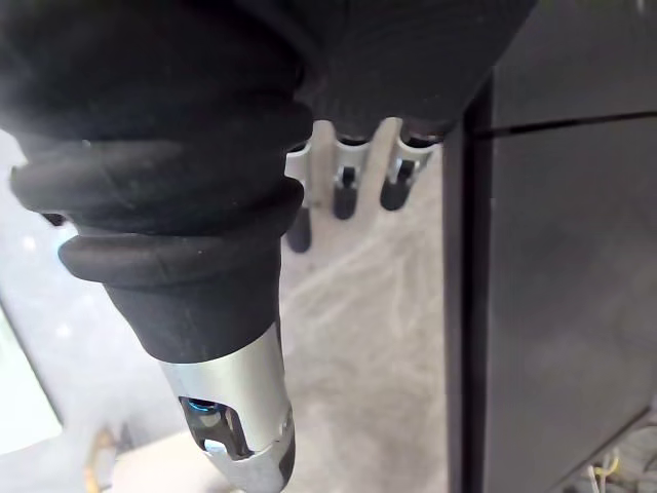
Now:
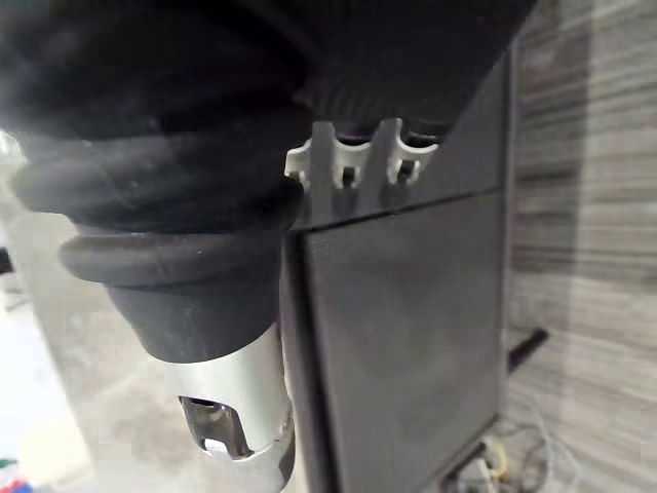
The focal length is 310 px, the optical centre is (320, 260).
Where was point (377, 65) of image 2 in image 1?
on the gripper
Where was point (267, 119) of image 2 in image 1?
on the gripper
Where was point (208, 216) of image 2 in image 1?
on the gripper
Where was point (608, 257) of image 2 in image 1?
out of view
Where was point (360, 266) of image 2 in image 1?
[509, 232]
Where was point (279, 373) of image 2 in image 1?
on the gripper
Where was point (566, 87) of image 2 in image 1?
out of view
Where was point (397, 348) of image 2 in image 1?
[540, 337]
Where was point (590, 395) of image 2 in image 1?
out of view
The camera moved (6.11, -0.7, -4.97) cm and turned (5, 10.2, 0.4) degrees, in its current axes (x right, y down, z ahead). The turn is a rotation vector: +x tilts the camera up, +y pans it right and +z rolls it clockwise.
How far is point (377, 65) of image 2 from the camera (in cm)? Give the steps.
In image 1: it moves with the camera, so can't triangulate
Depth by eye ≈ 7.1 cm
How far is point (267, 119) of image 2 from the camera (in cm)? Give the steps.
In image 1: it moves with the camera, so can't triangulate
Depth by eye ≈ 5.3 cm
